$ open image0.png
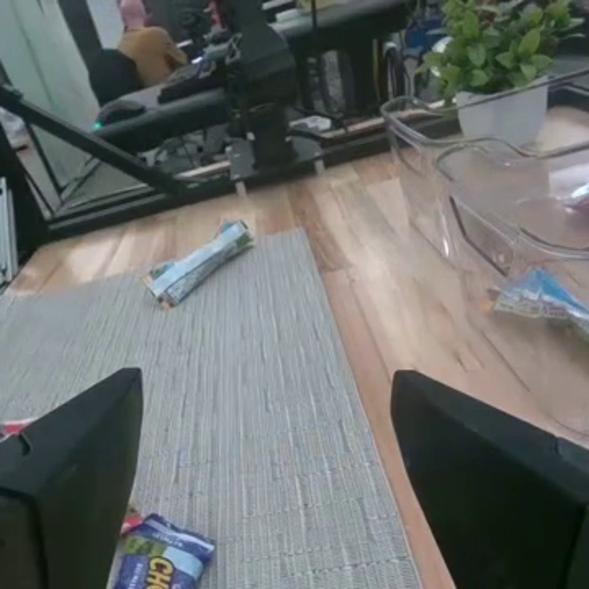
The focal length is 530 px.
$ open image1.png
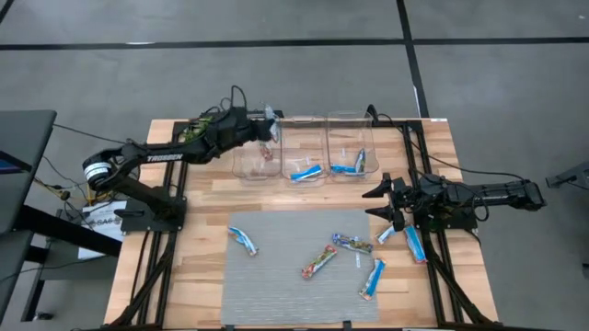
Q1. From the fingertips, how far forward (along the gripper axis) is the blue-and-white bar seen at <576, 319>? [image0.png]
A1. 6.8 inches.

